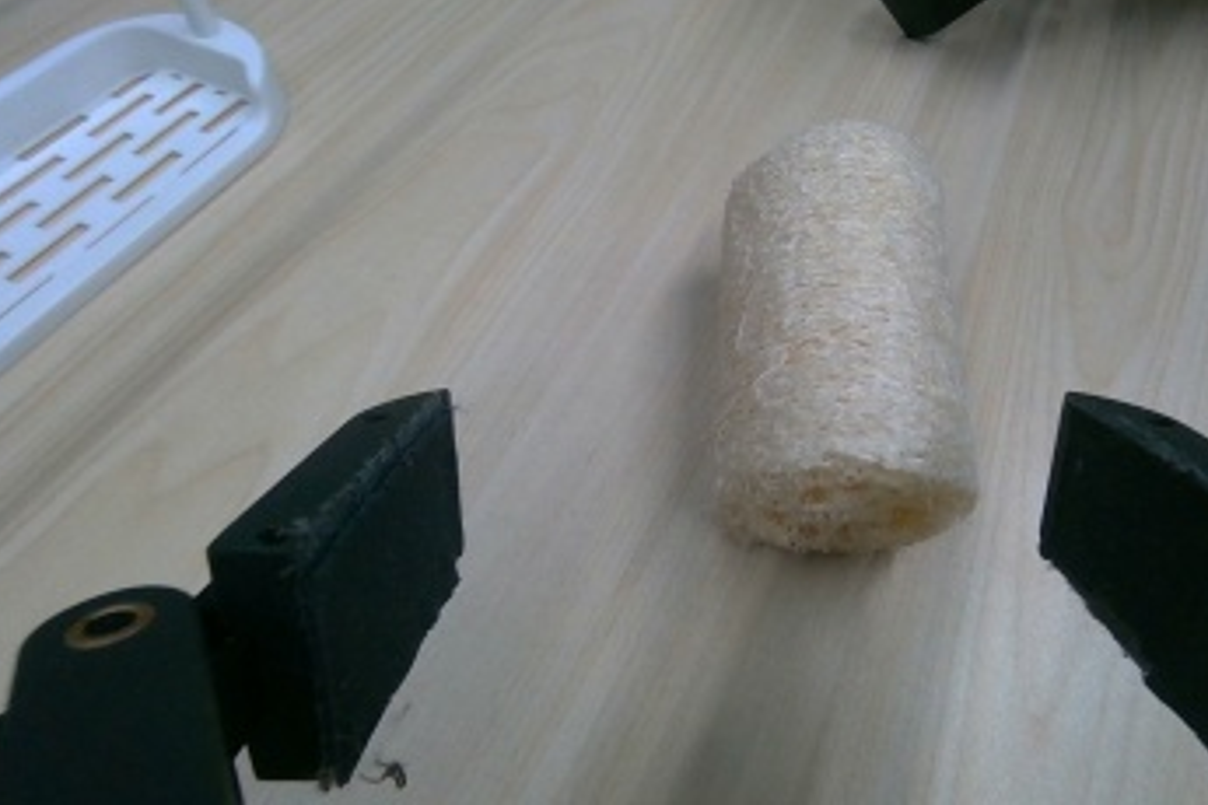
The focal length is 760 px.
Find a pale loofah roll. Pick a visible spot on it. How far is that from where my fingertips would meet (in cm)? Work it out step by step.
Where the fingertips would meet: at (751, 435), depth ≈ 11.4 cm
Pale loofah roll: at (838, 341), depth ≈ 12.9 cm
Forward = object depth − fingertip depth = 12.9 − 11.4 = 1.5 cm
Right of the fingertips ≈ 1.6 cm
Down from the fingertips ≈ -1.5 cm
Total distance = √(forward² + right² + down²) = √(1.5² + 1.6² + (-1.5)²) = 2.7 cm
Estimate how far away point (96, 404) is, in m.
0.171
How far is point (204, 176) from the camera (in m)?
0.204
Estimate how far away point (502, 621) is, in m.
0.148
